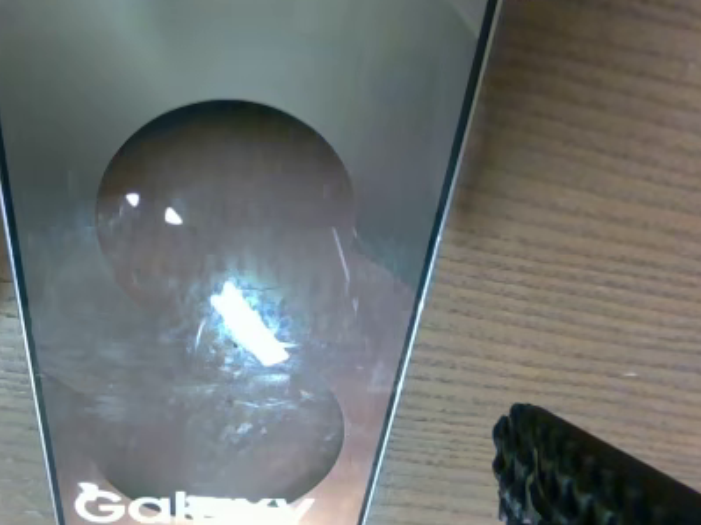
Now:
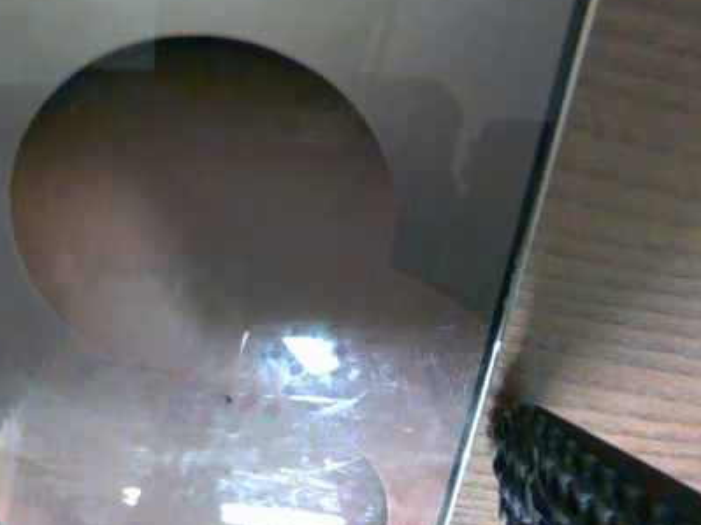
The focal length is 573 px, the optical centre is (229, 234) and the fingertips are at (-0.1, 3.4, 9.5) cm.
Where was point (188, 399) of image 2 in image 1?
[206, 346]
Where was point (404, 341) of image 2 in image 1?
[360, 304]
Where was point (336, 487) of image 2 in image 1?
[308, 412]
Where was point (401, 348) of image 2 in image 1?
[357, 309]
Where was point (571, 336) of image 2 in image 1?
[473, 303]
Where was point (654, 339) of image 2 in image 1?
[529, 307]
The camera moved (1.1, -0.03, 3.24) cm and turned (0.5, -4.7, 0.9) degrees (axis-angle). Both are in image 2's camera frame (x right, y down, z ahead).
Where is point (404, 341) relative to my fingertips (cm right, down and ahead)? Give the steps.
In image 1: (360, 304)
Lens distortion: small
With the camera's turn undone = (360, 304) rotated by (-0.5, 4.7, -0.9) degrees = (412, 308)
Shift in y = 308 - 341 = -33 px
Pixels from centre = 308 - 234 = 74 px
Depth = (focal length * move down - pixels from centre * move ahead) / shift = (573 * (-0.03) - 74 * 3.24) / (-33) = (-17.19 - 239.76) / (-33) = -256.95 / (-33) = 7.8 cm
Right of the camera = (x - centre x) * depth / focal length = (404 - 229) * 7.8 / 573 = 2.4 cm
Down from the camera = (y - centre y) * depth / focal length = (341 - 234) * 7.8 / 573 = 1.5 cm
Offset = (right, down, depth) - fingertips = (2.4, 1.5, 7.8) - (-0.1, 3.4, 9.5) = (2.5, -1.9, -1.7) cm
If I closed now, would that point be between the fingertips? no
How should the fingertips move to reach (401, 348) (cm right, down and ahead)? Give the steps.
In image 1: (357, 309)
Lens distortion: small
With the camera's turn undone = (357, 309) rotated by (-0.5, 4.7, -0.9) degrees = (409, 313)
Shift in y = 313 - 348 = -35 px
Pixels from centre = 313 - 234 = 79 px
Depth = (focal length * move down - pixels from centre * move ahead) / shift = (573 * (-0.03) - 79 * 3.24) / (-35) = (-17.19 - 255.96) / (-35) = -273.15 / (-35) = 7.8 cm
Right of the camera = (x - centre x) * depth / focal length = (401 - 229) * 7.8 / 573 = 2.3 cm
Down from the camera = (y - centre y) * depth / focal length = (348 - 234) * 7.8 / 573 = 1.6 cm
Offset = (right, down, depth) - fingertips = (2.3, 1.6, 7.8) - (-0.1, 3.4, 9.5) = (2.4, -1.8, -1.7) cm
If I closed now, would that point be between the fingertips? no
